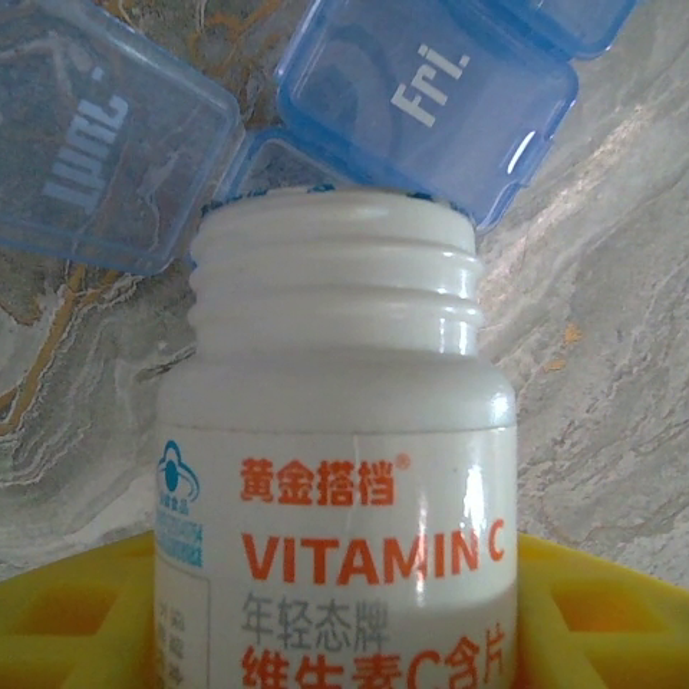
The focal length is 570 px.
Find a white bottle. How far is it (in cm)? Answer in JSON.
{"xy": [336, 510], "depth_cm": 5.4}
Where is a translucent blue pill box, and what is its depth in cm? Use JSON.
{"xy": [33, 128], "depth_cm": 9.5}
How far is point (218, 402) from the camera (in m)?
0.057
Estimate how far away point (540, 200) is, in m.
0.111
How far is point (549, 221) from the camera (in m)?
0.112
